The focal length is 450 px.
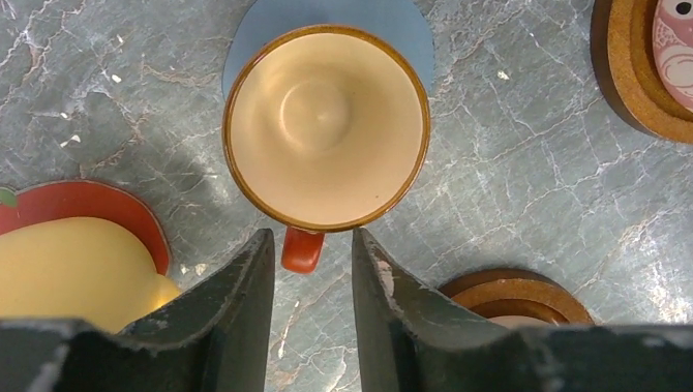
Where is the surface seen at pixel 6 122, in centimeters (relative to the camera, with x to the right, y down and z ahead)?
(-14.2, -3.1, 17.5)

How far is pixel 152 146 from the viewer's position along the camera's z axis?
0.612 ft

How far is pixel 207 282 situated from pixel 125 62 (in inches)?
4.86

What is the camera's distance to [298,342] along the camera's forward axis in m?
0.225

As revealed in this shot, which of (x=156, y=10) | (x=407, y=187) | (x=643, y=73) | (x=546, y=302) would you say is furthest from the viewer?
(x=546, y=302)

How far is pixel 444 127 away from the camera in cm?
20.2

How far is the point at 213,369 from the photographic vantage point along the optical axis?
0.209ft

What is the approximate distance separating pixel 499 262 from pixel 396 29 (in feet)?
0.403

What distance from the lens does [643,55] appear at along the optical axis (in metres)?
0.193

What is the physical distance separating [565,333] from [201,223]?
185mm

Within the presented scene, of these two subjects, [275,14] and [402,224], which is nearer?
[275,14]

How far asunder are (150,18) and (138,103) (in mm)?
35

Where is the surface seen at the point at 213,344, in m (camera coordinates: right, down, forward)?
(-0.019, 0.022, 0.064)

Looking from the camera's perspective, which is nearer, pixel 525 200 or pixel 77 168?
pixel 77 168

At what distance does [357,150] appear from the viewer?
0.152 metres

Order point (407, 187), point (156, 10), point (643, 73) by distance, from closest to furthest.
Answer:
point (407, 187), point (156, 10), point (643, 73)

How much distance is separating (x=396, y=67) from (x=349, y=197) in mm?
44

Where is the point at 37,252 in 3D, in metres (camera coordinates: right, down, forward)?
(-0.103, 0.019, 0.142)

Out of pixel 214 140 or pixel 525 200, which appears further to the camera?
pixel 525 200

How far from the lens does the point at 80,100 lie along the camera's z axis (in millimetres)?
177

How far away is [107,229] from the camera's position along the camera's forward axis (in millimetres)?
181

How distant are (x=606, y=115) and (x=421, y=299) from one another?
0.171m

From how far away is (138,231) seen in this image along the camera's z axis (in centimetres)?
19.5
